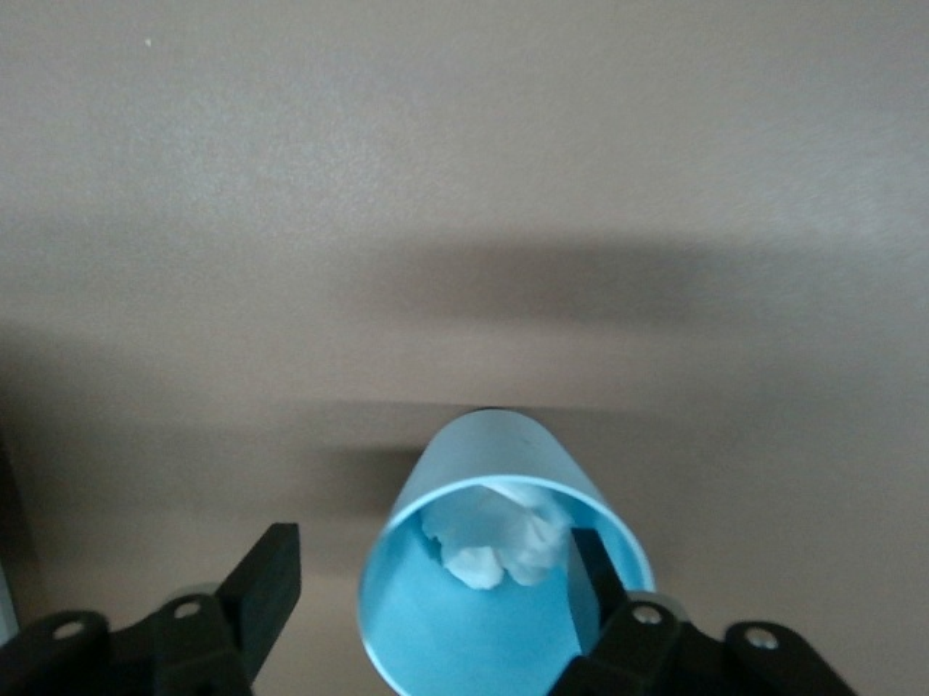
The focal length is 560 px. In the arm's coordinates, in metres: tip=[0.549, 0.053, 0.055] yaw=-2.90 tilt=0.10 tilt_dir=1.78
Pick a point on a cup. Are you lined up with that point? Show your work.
Cup: at (436, 624)
Spot straight below the gripper: (440, 512)
Error right in the picture ≈ -0.001 m
Error up in the picture ≈ -0.029 m
Picture right, in the arm's axes = (cos(yaw), sin(yaw)) = (cos(-2.90), sin(-2.90)) = (-0.971, -0.239)
Picture up, in the arm's axes = (-sin(yaw), cos(yaw)) = (0.239, -0.971)
Move = error right × picture right + error up × picture up = -0.001 × (-0.971, -0.239) + (-0.029) × (0.239, -0.971) = (-0.006, 0.028) m
Target = tip + move = (0.549, 0.053) + (-0.006, 0.028) = (0.543, 0.081) m
Length of the move = √((-0.006)² + 0.028²) = 0.029 m
Lined up (within 0.02 m)? 0.029 ≥ 0.02, so no
